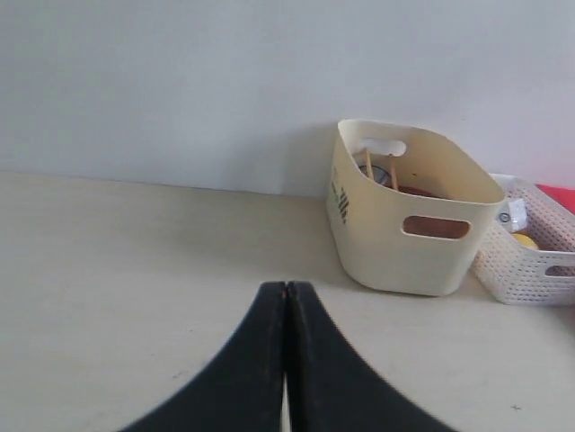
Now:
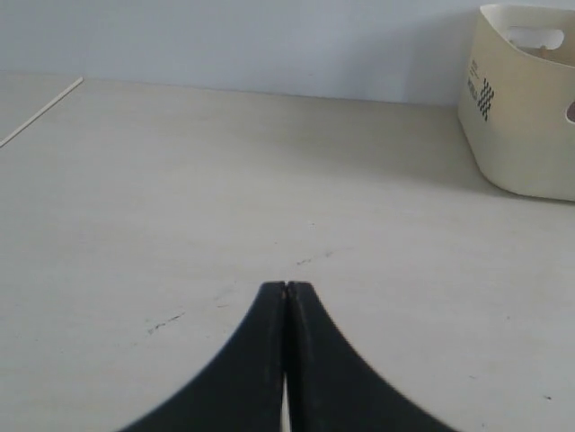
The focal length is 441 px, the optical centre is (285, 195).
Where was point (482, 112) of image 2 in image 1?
[342, 216]
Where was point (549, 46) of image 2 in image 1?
[395, 153]
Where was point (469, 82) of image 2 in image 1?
[332, 183]
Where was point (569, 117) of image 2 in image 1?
[404, 230]
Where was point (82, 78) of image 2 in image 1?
out of view
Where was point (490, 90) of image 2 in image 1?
[346, 199]
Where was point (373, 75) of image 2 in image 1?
[253, 171]
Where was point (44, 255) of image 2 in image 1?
out of view
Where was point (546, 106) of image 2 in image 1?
[387, 221]
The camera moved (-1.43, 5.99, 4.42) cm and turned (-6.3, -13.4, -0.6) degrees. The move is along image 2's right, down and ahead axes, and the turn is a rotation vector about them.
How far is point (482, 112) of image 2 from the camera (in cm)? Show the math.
In image 1: (342, 216)
Lens distortion: small
Corrected for the turn = (342, 216) rotated by (6.3, 13.4, 0.6) degrees = (452, 168)
Shift in y = 168 − 112 = 56 px
Pixels from centre = 168 − 195 = -27 px
Depth = (focal length × move down − pixels from centre × move ahead) ÷ shift = (441 × 5.99 − (-27) × 4.42) ÷ 56 = (2641.59 − (-119.34)) ÷ 56 = 2760.93 ÷ 56 = 49.3 cm
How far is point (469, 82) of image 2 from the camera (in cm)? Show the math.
In image 1: (332, 183)
Lens distortion: small
Corrected for the turn = (332, 183) rotated by (6.3, 13.4, 0.6) degrees = (443, 133)
Shift in y = 133 − 82 = 51 px
Pixels from centre = 133 − 195 = -62 px
Depth = (focal length × move down − pixels from centre × move ahead) ÷ shift = (441 × 5.99 − (-62) × 4.42) ÷ 51 = (2641.59 − (-274.04)) ÷ 51 = 2915.63 ÷ 51 = 57.2 cm
